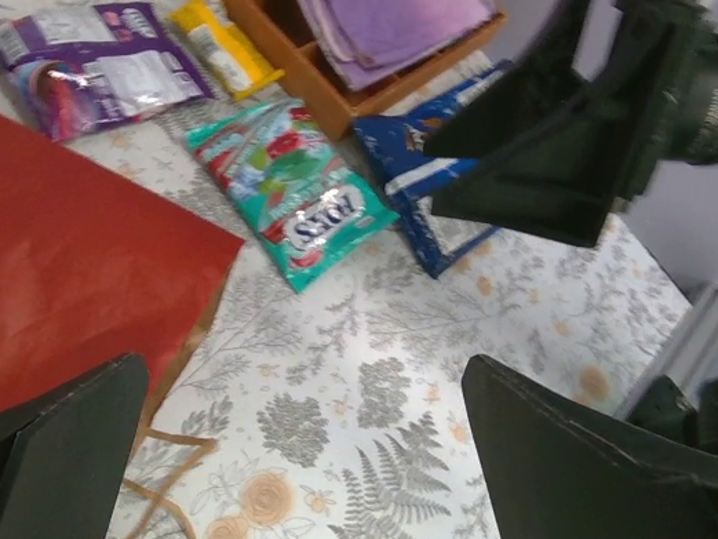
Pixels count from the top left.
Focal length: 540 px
1. To separate the green packet near (x=310, y=210) from the purple packet near (x=99, y=68) by inserting the gripper between them, on which side of the green packet near (x=310, y=210) does it enter in the image, left or right?
left
2. If a card slides sideways across the lens and the green packet near (x=310, y=210) is still visible after the purple packet near (x=99, y=68) is hidden, which side did the card come from, right or left?
left
3. Suppose the gripper picks items starting from the bottom of the frame and working up. Which of the green packet near (x=310, y=210) or the purple packet near (x=99, y=68) does it pick first?
the green packet
